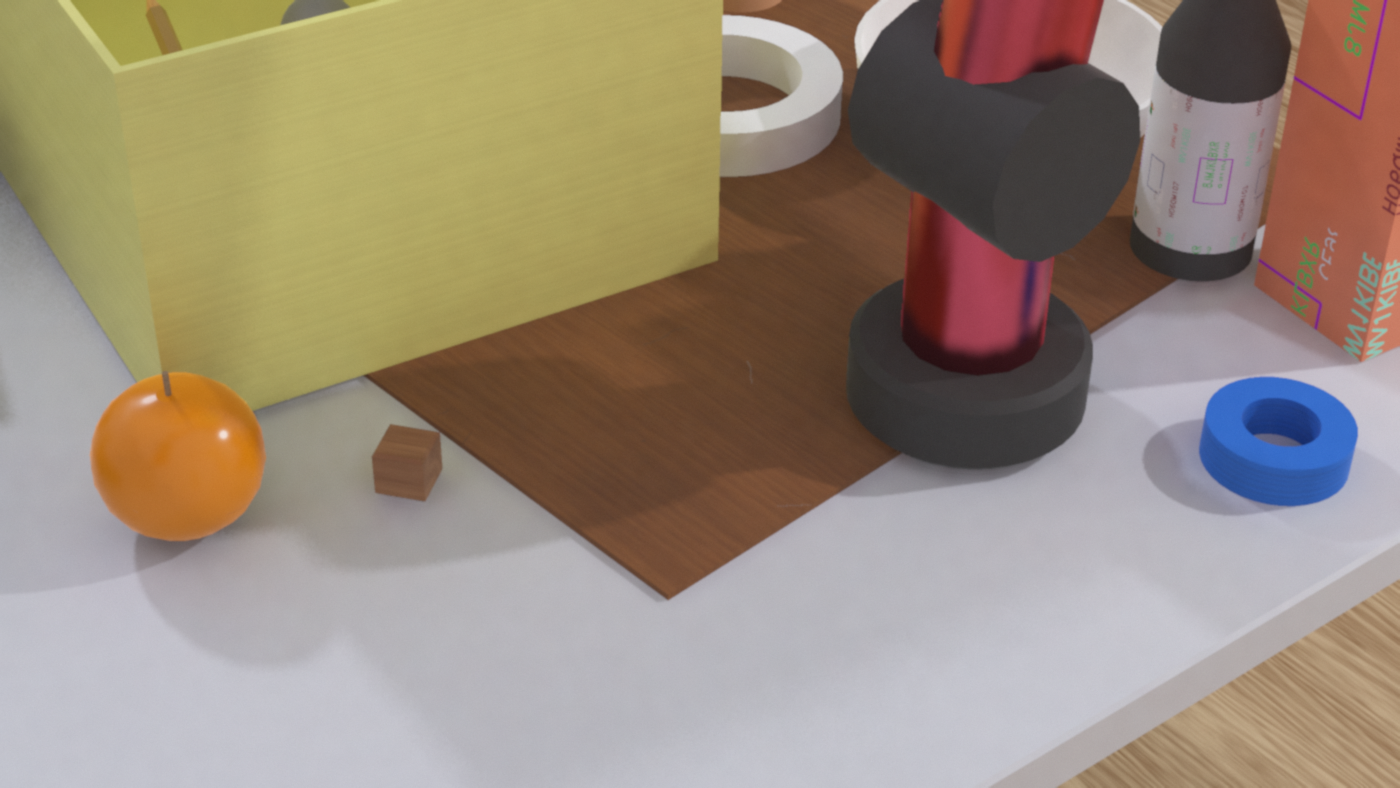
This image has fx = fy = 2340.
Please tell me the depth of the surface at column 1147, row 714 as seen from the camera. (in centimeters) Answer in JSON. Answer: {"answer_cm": 86.4}
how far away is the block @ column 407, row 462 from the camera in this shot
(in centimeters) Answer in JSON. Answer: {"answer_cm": 92.0}
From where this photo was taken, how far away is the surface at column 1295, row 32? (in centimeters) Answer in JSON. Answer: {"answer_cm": 250.7}
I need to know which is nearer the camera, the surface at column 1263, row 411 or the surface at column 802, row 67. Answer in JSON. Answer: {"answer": "surface at column 1263, row 411"}
